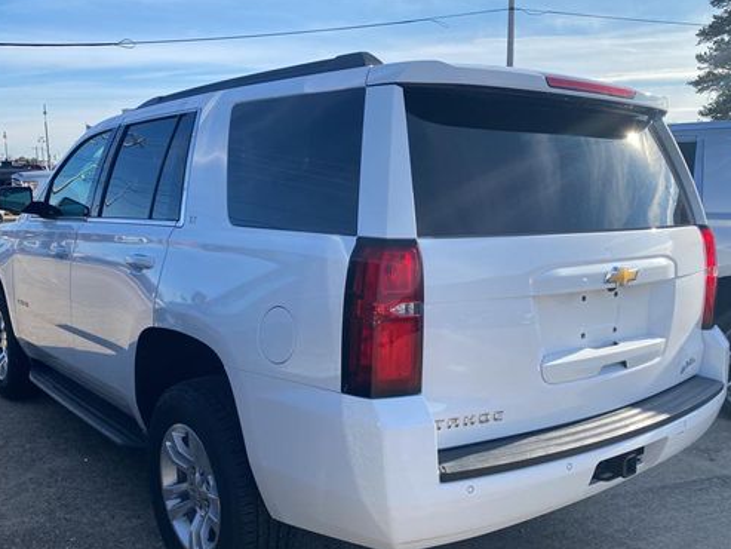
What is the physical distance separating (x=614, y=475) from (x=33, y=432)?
3.64 meters

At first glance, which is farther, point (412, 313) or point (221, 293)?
point (221, 293)

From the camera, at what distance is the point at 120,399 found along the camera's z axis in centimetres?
378

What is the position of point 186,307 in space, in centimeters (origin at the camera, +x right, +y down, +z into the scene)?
(-69, 13, 295)

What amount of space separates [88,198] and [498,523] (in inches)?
112

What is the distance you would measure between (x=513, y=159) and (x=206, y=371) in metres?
1.52

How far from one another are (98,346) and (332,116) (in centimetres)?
194

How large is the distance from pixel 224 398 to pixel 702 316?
2.11 meters

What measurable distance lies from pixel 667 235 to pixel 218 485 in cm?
201

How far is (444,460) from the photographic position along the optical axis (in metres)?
2.32

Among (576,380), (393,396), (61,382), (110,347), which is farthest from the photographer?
(61,382)

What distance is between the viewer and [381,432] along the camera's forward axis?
87.3 inches

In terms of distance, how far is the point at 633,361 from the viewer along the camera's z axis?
293cm

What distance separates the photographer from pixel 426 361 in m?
2.32

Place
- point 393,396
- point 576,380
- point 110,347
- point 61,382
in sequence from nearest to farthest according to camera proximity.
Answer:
point 393,396, point 576,380, point 110,347, point 61,382

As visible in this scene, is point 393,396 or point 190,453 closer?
point 393,396

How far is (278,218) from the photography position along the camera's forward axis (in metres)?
2.70

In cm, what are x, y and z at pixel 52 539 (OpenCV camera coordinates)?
(-141, 119, 342)

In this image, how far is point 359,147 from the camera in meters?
2.46

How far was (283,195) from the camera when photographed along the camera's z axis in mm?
2727

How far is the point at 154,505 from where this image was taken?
3.28 meters

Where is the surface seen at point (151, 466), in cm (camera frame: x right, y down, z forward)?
(-92, 83, 327)
